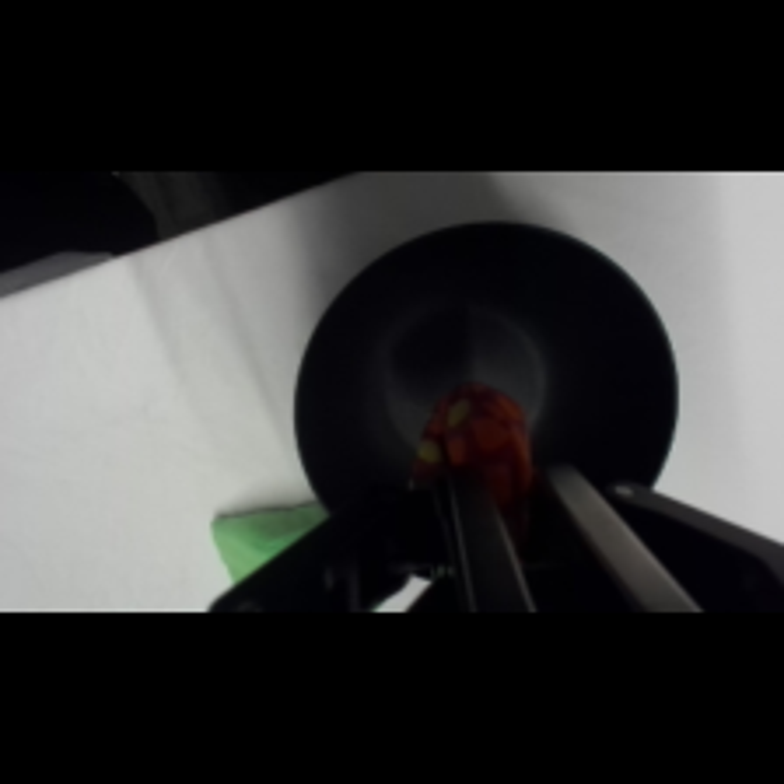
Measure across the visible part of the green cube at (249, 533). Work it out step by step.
True size: about 5.6 cm
Edge pixels: (218, 555), (294, 504)
Apparent size = sqrt((294 - 218)^2 + (555 - 504)^2) = 92 px
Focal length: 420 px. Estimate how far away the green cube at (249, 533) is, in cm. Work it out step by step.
Depth = focal length * true size / apparent size = 420 * 5.6 / 92 = 25.6 cm
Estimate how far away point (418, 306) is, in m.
0.237
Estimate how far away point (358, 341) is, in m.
0.226
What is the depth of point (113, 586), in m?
0.289
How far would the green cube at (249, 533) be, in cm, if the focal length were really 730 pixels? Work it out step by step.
Depth = focal length * true size / apparent size = 730 * 5.6 / 92 = 44.4 cm
